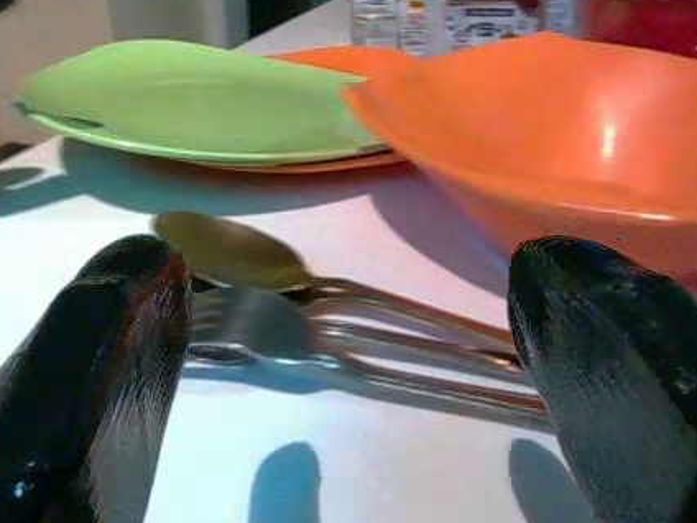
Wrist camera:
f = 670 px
<question>Point (222, 275): more than 36 cm from the lens or not? Write 1 for yes and 0 for no.</question>
<answer>0</answer>
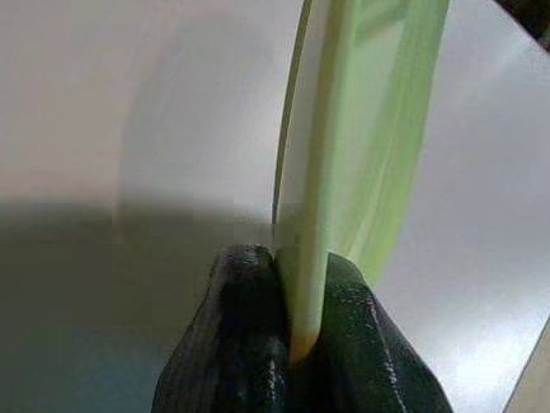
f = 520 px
<question>Point (262, 356): more than 5 cm from the lens or not? Write 1 for yes and 0 for no.</question>
<answer>1</answer>
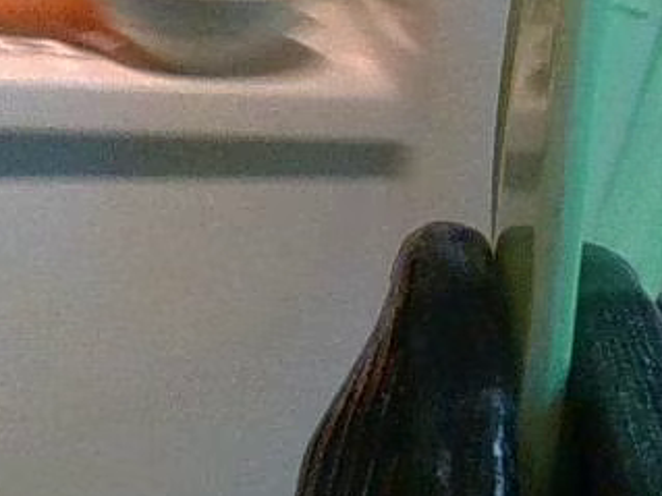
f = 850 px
<question>Point (654, 341): more than 16 cm from the lens or not? Write 1 for yes and 0 for no.</question>
<answer>0</answer>
